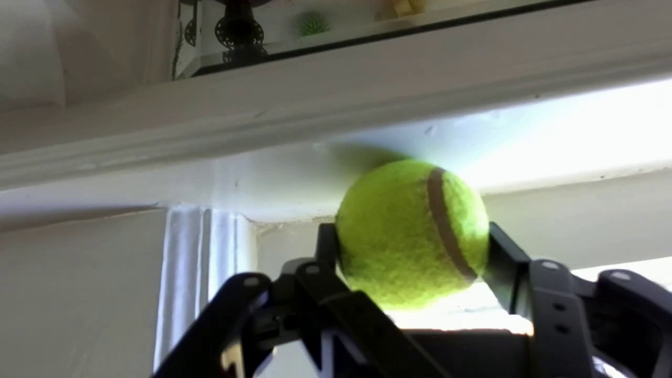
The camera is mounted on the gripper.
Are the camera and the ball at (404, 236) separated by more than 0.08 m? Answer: Yes.
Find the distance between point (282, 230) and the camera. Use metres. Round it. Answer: The depth is 0.23 m.
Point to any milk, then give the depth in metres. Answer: I'd need a view that shows the milk, and this one doesn't.
